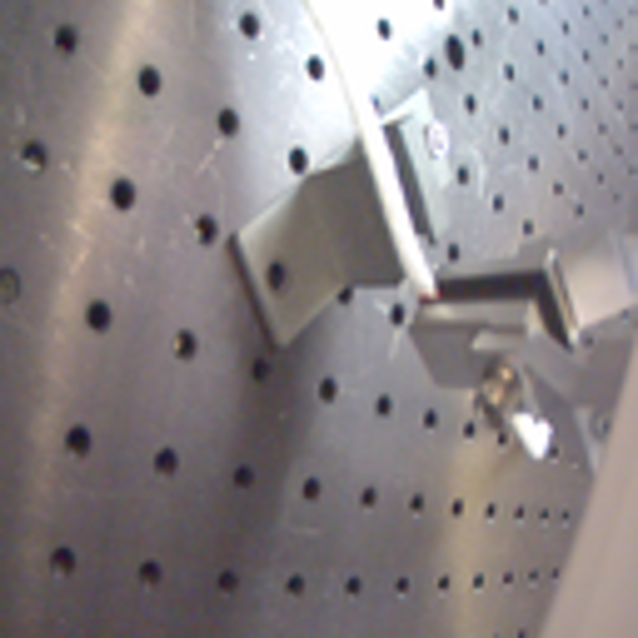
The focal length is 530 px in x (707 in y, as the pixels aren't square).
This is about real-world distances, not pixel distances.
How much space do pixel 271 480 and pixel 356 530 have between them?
0.038 meters

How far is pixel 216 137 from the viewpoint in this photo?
0.470ft

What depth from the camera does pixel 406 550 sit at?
19.2 centimetres

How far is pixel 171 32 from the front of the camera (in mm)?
134

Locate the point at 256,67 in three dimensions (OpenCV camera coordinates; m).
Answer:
(-0.020, -0.058, 0.150)

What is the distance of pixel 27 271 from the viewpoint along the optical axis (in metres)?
0.115

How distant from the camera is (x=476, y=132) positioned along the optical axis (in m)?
0.208

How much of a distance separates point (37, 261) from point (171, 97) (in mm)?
49

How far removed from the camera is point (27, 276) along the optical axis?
11.5 cm

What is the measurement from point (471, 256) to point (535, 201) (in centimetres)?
5.5

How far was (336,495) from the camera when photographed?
17.2 centimetres

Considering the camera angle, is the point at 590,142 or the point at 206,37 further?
the point at 590,142

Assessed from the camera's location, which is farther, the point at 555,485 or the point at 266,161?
the point at 555,485

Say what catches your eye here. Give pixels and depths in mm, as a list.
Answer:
- fixture (356, 216): 146 mm

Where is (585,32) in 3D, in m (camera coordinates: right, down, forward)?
(0.157, -0.131, 0.269)

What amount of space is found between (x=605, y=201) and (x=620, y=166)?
0.033 meters

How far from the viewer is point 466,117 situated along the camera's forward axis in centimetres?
20.4
